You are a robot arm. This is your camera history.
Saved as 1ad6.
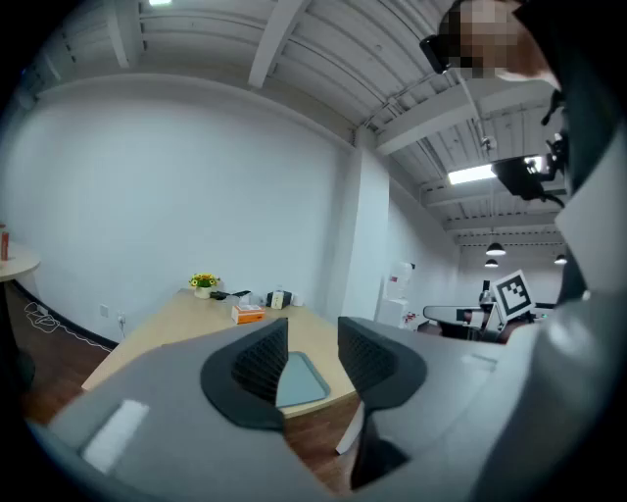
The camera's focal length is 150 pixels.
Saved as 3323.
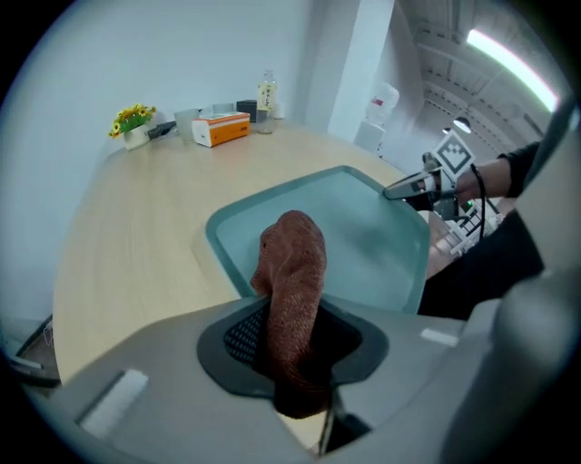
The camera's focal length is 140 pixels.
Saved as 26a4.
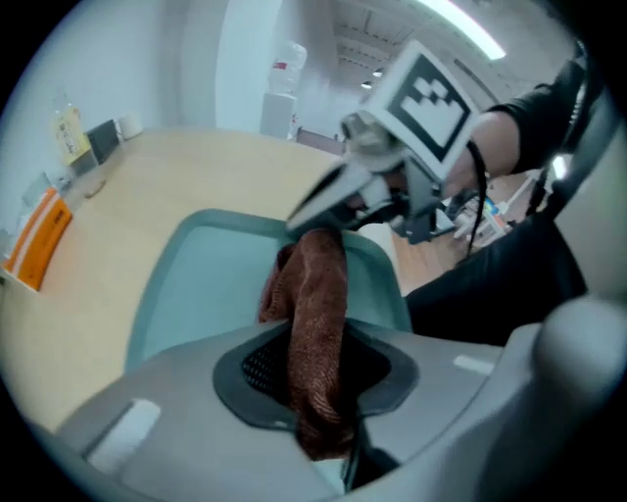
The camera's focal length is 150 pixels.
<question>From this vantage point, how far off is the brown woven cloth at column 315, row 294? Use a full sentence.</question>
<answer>The brown woven cloth at column 315, row 294 appears at a camera distance of 0.09 m.</answer>
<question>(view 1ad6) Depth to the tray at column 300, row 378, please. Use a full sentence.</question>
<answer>The distance from the camera to the tray at column 300, row 378 comes out to 0.38 m.</answer>
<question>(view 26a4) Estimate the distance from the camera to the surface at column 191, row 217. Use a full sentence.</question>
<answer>The camera is separated from the surface at column 191, row 217 by 0.14 m.</answer>
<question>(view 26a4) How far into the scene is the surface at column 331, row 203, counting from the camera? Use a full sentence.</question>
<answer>Seen from the camera, the surface at column 331, row 203 lies at a depth of 0.12 m.</answer>
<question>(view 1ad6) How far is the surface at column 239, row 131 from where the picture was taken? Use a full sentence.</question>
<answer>Measured from the camera, the surface at column 239, row 131 is 1.05 m away.</answer>
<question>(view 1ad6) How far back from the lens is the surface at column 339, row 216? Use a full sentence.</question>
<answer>The surface at column 339, row 216 appears at a camera distance of 1.60 m.</answer>
